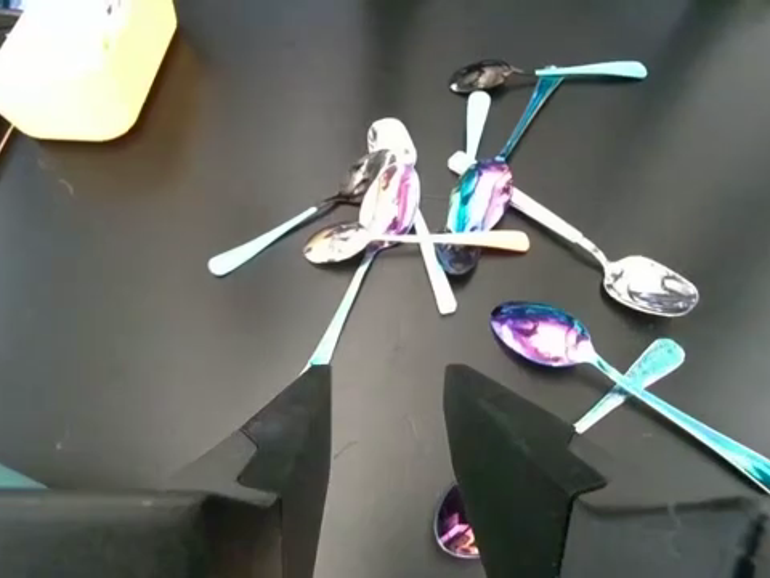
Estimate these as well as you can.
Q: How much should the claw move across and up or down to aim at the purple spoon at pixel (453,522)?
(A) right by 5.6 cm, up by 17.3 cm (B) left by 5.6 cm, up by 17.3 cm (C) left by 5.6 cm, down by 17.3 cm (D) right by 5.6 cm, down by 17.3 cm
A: (D)
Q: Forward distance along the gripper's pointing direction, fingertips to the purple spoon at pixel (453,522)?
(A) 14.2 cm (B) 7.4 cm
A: (A)
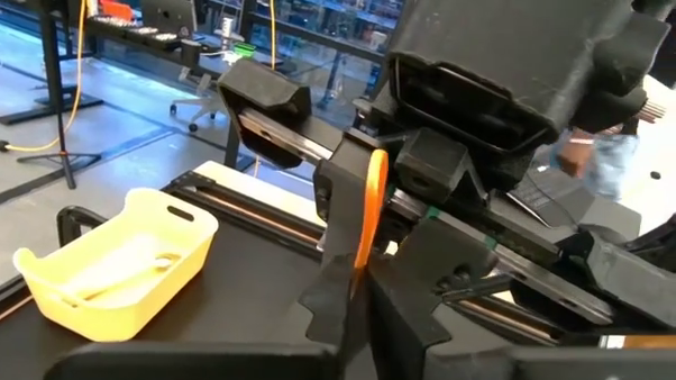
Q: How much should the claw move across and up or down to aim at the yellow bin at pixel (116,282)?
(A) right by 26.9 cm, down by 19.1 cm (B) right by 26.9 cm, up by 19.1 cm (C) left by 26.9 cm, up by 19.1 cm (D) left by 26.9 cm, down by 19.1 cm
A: (D)
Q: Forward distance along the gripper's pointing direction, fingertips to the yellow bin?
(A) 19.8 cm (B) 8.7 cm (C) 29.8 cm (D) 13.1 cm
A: (C)
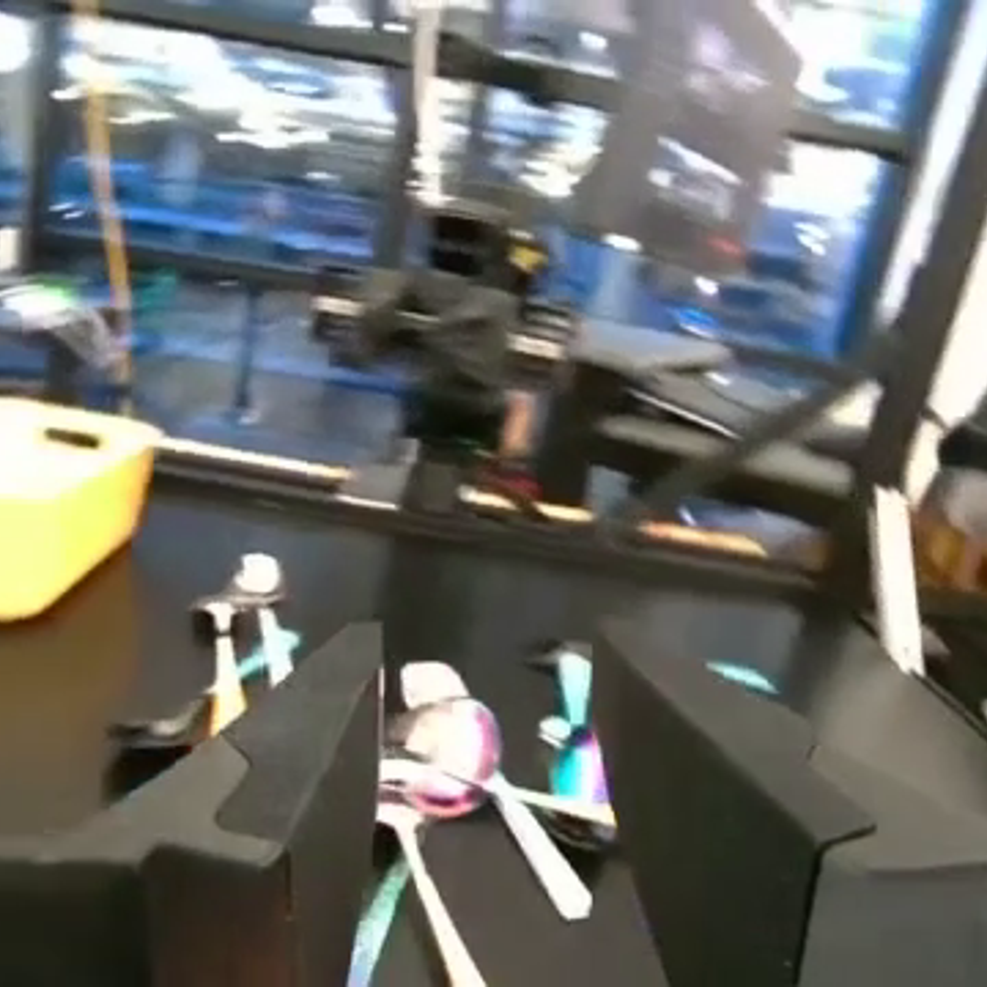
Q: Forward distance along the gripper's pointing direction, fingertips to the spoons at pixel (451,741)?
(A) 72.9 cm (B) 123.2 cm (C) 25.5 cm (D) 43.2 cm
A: (C)
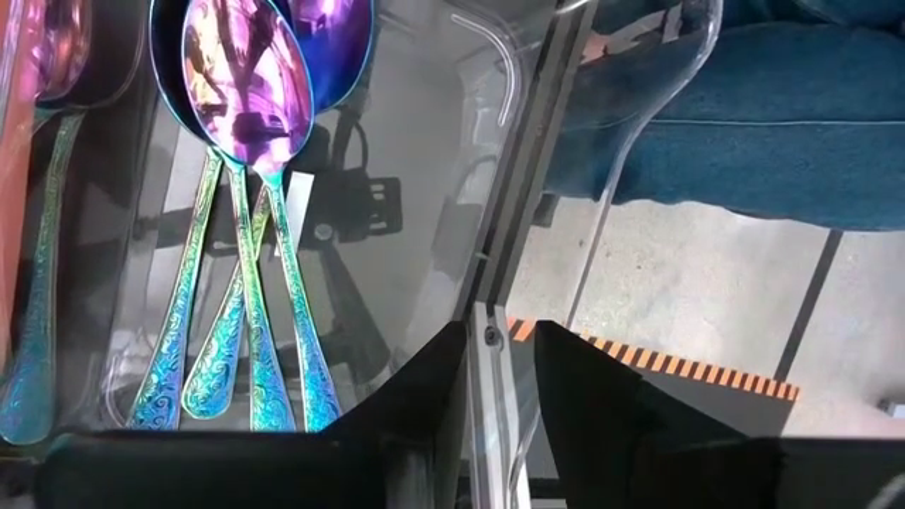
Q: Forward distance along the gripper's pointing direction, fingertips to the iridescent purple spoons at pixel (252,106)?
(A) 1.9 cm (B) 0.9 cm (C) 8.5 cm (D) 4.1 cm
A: (C)
